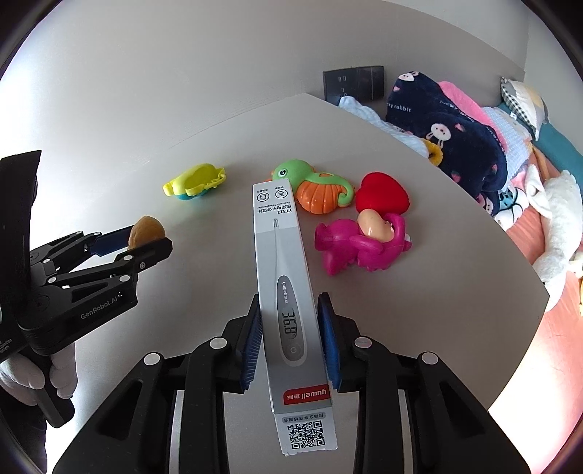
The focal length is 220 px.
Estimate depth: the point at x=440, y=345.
Approximately 120 mm.
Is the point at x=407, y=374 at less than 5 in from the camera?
Yes
